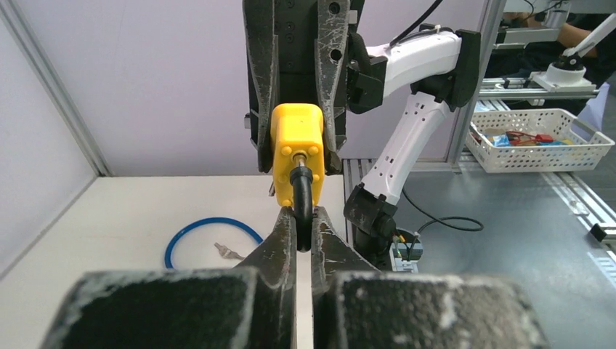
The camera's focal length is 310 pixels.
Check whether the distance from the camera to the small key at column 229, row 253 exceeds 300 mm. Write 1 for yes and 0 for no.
1
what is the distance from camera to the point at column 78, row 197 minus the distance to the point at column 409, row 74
420 mm
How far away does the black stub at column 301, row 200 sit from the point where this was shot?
131 mm
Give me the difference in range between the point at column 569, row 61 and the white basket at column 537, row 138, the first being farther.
201 mm
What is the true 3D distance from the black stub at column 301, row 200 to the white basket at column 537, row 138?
983 mm
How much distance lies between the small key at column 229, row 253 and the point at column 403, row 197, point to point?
422 mm
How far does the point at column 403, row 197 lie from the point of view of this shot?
753 mm
